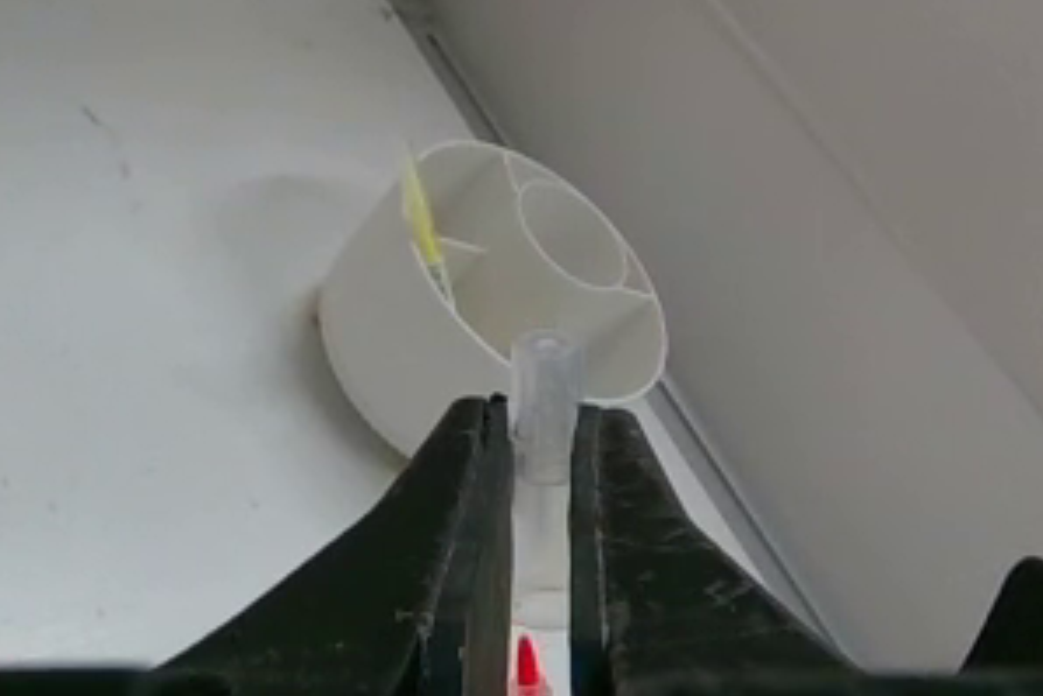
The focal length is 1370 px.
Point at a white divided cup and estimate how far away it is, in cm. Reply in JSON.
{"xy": [537, 260], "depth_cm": 58.8}
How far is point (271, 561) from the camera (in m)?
0.547
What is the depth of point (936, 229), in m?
0.774
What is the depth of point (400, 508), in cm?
10.9
